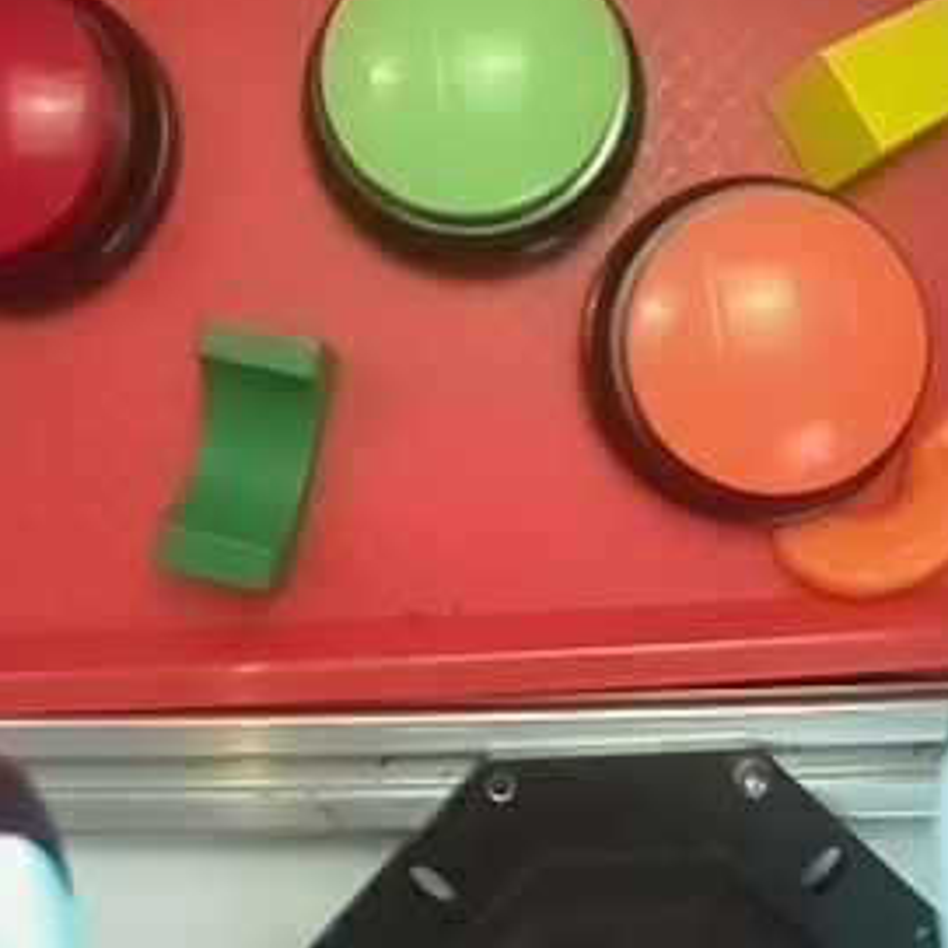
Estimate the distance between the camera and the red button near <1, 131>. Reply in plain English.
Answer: About 26.7 cm.
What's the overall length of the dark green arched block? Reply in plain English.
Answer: 6.0 cm end to end.
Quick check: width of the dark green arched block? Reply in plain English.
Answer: 3.0 cm, roughly.
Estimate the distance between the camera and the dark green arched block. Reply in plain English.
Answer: Close to 27.8 cm.
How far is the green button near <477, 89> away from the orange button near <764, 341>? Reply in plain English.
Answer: Roughly 9.0 cm.
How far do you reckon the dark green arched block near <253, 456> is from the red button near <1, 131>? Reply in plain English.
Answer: Straight line: 9.6 cm.
